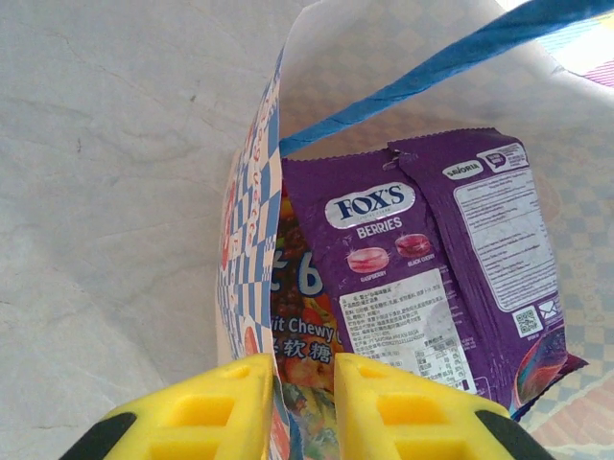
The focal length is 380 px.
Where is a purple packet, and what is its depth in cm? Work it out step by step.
Position in the image: (472, 174)
Edge pixels: (450, 131), (545, 389)
Size in the image = sqrt((545 - 450)^2 + (389 - 131)^2) = 275 px
True size ≈ 13.9 cm
Distance from the camera = focal length * true size / size in the image = 380 * 13.9 / 275 = 19.2 cm
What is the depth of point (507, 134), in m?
0.222
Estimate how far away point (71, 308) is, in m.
0.311
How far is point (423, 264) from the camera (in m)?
0.173
